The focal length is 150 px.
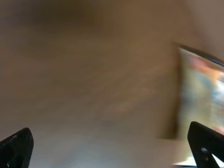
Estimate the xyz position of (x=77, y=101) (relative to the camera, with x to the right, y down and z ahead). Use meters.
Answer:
(-0.056, 0.028, 0.240)

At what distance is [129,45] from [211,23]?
190 mm

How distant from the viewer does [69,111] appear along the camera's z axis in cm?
23.6

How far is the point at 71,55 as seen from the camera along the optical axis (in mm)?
240

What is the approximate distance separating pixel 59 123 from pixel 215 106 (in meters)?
0.323

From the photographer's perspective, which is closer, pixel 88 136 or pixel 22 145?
pixel 22 145

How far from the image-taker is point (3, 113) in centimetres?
20.6

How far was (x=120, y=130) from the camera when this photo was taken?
26.2cm

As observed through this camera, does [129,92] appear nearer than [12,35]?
No

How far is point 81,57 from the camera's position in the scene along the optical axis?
0.805ft

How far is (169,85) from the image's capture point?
29.9 centimetres

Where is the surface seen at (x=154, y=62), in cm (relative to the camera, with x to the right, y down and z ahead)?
(8.1, -4.1, 29.1)

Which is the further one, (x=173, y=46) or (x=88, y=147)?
(x=173, y=46)

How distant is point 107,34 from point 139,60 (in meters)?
0.074

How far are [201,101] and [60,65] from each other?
29.0 centimetres

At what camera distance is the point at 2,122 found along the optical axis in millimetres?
205

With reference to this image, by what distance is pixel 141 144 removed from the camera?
274 mm
